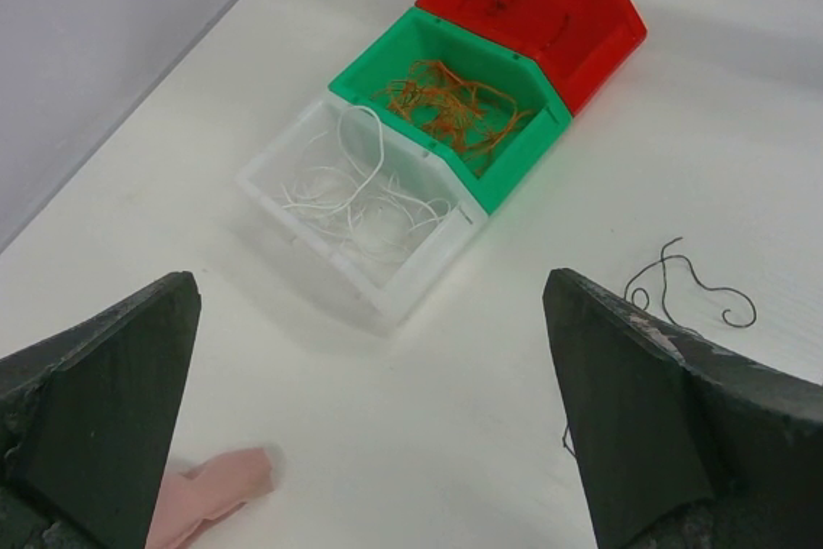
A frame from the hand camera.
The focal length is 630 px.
Operator: How far is the pink cloth near (203, 494) in front of your fingers, counting only the direction they point? A rough figure will do.
Robot: Roughly 38 mm.
Operator: Should you shift left or right to be lined up with the pink cloth near (203, 494)?
Robot: Left.
